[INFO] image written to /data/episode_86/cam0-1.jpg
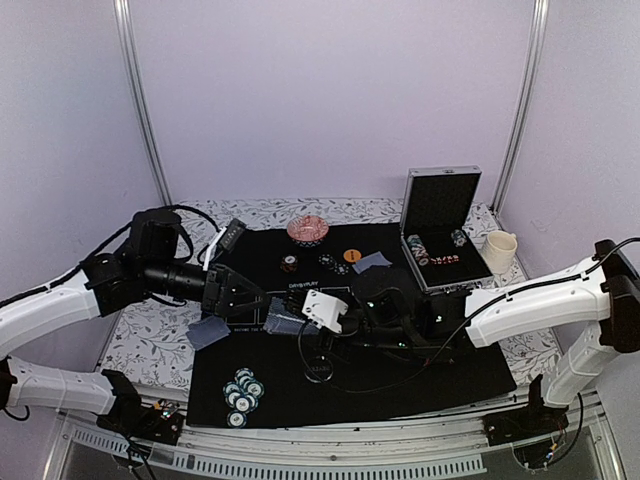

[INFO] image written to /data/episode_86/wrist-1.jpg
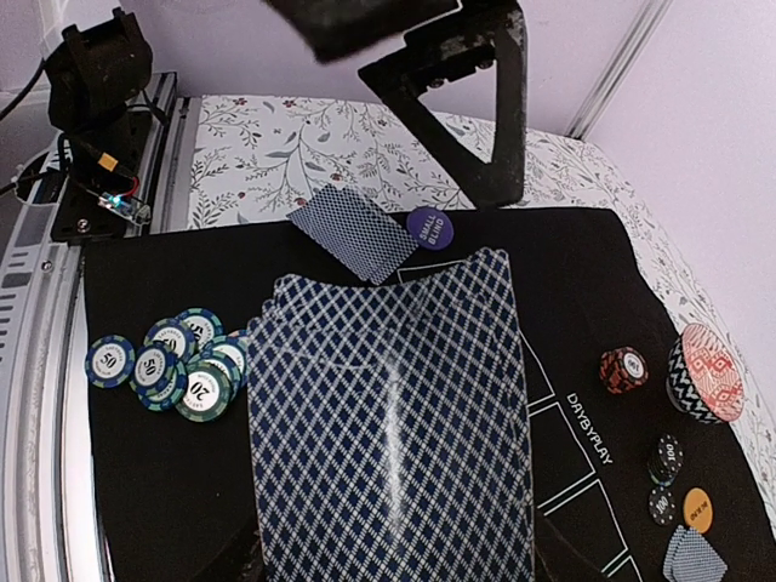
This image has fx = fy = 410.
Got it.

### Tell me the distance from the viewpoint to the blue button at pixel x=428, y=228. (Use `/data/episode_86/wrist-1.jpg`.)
around 15 inches

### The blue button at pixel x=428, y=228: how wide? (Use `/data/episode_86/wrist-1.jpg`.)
around 2 inches

